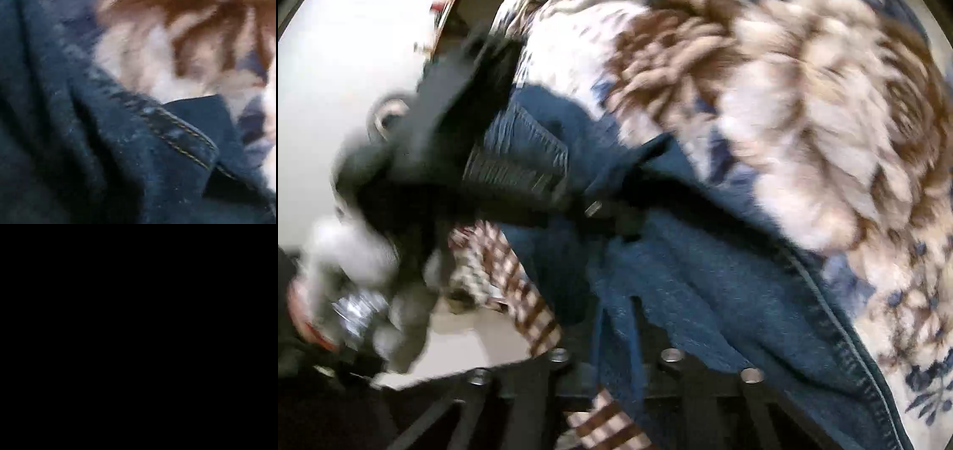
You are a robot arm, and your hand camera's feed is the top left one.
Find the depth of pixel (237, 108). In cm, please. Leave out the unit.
13.6
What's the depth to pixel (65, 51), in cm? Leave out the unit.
9.2
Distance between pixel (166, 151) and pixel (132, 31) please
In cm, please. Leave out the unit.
5.1
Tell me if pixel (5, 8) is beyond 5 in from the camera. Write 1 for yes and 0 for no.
0
